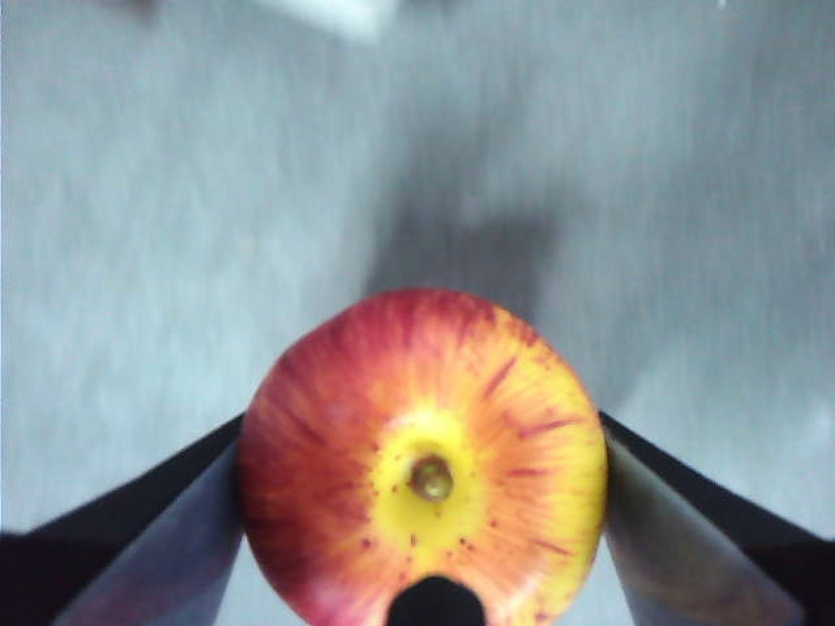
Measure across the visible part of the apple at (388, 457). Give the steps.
True span ≈ 6.4 cm
Endpoints: (237, 459), (604, 455)
Apparent span = √((604 − 237)² + (459 − 455)²) = 367 px
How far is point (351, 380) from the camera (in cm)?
9.5
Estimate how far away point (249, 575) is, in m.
0.180
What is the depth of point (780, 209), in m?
0.151
